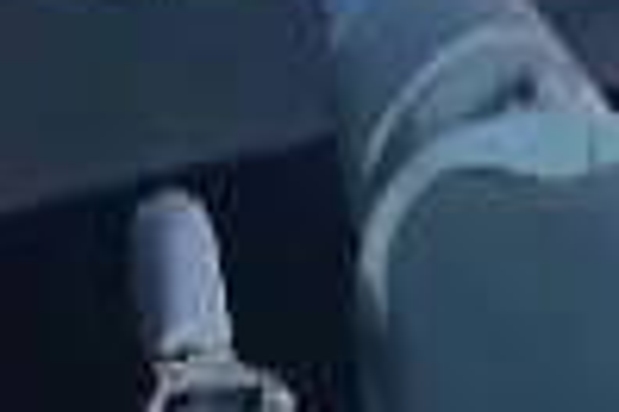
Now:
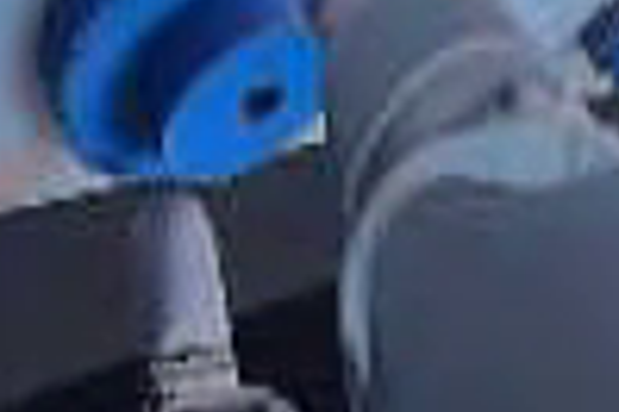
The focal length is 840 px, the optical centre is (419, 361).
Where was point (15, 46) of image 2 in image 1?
out of view
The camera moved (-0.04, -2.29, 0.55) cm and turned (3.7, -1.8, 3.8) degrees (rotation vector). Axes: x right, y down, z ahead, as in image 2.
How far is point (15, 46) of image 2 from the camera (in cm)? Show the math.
Same point in image 1: out of view, so can't triangulate
Depth ≈ 12.0 cm
